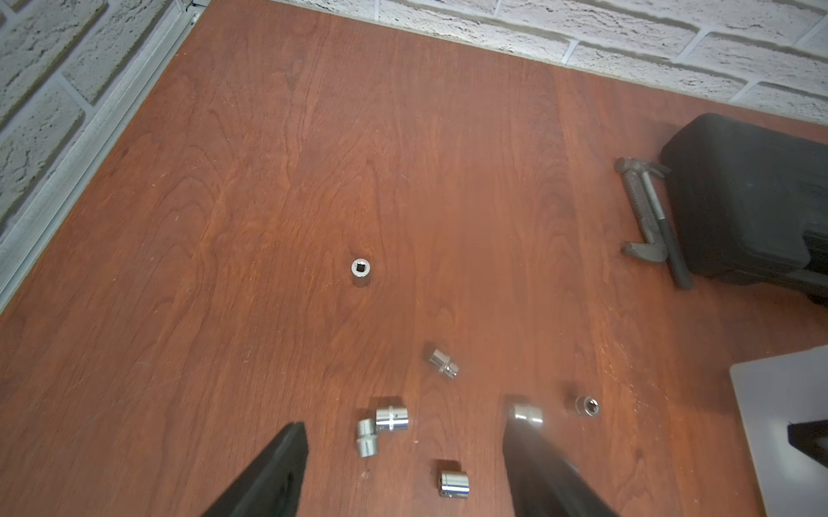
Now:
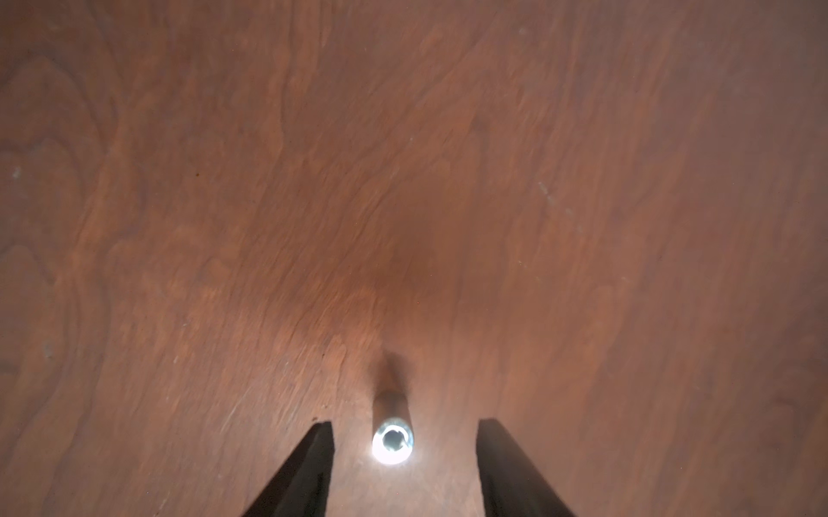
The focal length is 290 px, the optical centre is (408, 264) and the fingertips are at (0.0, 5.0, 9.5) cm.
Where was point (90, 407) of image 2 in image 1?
[209, 310]
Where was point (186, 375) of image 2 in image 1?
[256, 284]
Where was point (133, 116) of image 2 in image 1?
[226, 188]
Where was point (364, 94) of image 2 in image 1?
[320, 162]
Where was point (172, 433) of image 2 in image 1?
[251, 313]
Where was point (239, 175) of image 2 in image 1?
[272, 198]
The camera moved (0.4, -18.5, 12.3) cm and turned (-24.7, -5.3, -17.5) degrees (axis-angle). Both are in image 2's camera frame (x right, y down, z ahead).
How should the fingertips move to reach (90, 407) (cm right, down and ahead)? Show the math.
Same point in image 1: (209, 310)
Lens distortion: small
Without the rotation = (209, 310) rotated by (24.7, 5.3, 17.5) degrees = (249, 125)
Shift in y = 125 − 407 = -282 px
Pixels from centre = 125 − 264 = -139 px
Depth = (focal length × move down − pixels from centre × move ahead) / shift = (290 × (-18.5) − (-139) × 12.3) / (-282) = (-5365 − (-1709.7)) / (-282) = -3655.3 / (-282) = 13.0 cm
Right of the camera ≈ -14.3 cm
Down from the camera ≈ 6.0 cm
Offset = (right, down, depth) − fingertips = (-14.3, 6.0, 13.0) − (0.0, 5.0, 9.5) = (-14.3, 1.0, 3.5) cm
Would the fingertips close on that exact spot? no
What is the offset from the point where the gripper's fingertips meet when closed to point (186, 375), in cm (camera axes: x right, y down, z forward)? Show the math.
Same point in image 1: (256, 284)
Lens distortion: small
Without the rotation = (256, 284) rotated by (24.7, 5.3, 17.5) degrees = (296, 111)
Shift in y = 111 − 375 = -264 px
Pixels from centre = 111 − 264 = -153 px
Depth = (focal length × move down − pixels from centre × move ahead) / shift = (290 × (-18.5) − (-153) × 12.3) / (-264) = (-5365 − (-1881.9)) / (-264) = -3483.1 / (-264) = 13.2 cm
Right of the camera ≈ -10.1 cm
Down from the camera ≈ 4.8 cm
Offset = (right, down, depth) − fingertips = (-10.1, 4.8, 13.2) − (0.0, 5.0, 9.5) = (-10.1, -0.2, 3.7) cm
Would the fingertips close on that exact spot? no
